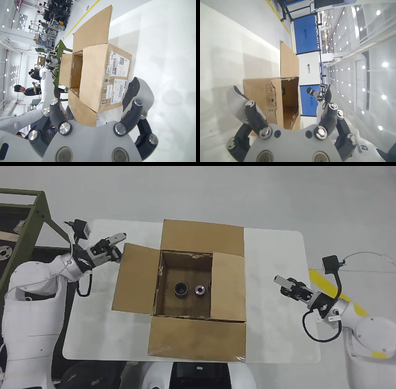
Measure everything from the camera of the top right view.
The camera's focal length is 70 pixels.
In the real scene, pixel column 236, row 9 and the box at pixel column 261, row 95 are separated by 133.1 cm, point to point.
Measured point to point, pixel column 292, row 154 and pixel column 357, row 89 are 638.9 cm apart.
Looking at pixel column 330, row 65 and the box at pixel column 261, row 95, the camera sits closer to the box at pixel column 261, row 95.
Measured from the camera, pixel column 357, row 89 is 475.3 cm away.
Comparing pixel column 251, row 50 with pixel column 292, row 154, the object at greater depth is pixel column 251, row 50.
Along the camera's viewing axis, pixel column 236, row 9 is 85.9 cm out.
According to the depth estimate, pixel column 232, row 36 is 24.2 cm from the camera.
